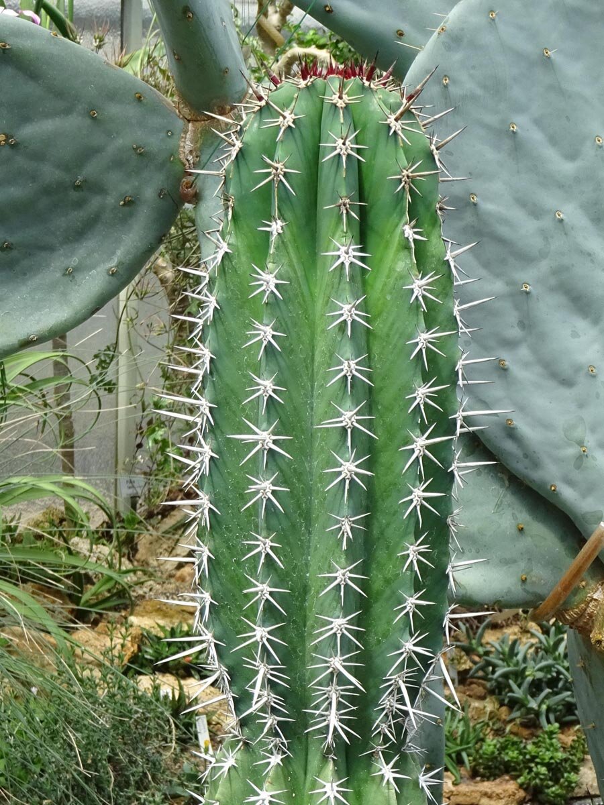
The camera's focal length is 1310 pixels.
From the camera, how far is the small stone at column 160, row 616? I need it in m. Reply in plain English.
2.15 m, roughly.
